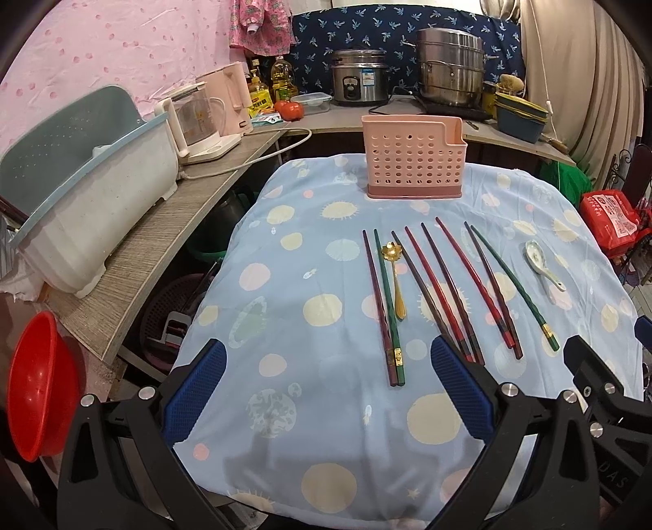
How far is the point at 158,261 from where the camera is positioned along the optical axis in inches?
12.16

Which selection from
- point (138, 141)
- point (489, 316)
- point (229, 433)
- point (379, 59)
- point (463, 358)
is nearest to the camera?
point (463, 358)

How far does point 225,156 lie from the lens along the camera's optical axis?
0.575 metres

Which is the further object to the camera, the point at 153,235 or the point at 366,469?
the point at 153,235

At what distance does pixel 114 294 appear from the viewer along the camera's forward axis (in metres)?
0.273

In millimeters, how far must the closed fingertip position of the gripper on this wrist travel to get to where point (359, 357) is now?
138

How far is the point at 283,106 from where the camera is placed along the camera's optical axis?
2.606 feet

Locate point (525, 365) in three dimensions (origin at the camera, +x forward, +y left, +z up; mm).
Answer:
(200, -226, -114)

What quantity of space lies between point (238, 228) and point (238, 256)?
10.0 cm

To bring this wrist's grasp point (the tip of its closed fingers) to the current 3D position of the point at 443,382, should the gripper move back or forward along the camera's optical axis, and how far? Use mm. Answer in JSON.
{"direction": "back", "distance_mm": 38}

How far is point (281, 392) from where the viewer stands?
227 mm

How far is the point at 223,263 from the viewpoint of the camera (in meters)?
0.387

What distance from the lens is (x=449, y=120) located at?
37.4cm

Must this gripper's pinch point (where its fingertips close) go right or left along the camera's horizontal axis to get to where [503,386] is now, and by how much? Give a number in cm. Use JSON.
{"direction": "right", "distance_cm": 6.2}

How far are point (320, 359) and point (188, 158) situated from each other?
62.0cm

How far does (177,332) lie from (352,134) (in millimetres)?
823

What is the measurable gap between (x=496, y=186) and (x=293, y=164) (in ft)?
1.580

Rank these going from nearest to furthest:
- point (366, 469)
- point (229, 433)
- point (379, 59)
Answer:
point (366, 469) < point (229, 433) < point (379, 59)

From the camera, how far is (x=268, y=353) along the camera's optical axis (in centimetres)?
26.1

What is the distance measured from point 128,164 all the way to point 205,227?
13.87 inches

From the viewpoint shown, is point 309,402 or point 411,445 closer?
point 411,445

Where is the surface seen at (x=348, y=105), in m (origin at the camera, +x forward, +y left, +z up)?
(0.911, -0.094, 0.677)

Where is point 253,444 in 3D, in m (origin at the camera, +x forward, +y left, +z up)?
(0.189, 0.071, -0.173)

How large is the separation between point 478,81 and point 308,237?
0.933 metres

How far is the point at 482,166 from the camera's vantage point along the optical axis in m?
0.455

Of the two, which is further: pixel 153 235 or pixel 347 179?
pixel 347 179

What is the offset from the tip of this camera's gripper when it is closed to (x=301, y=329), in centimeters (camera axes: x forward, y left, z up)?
(15.1, 2.9, -4.0)
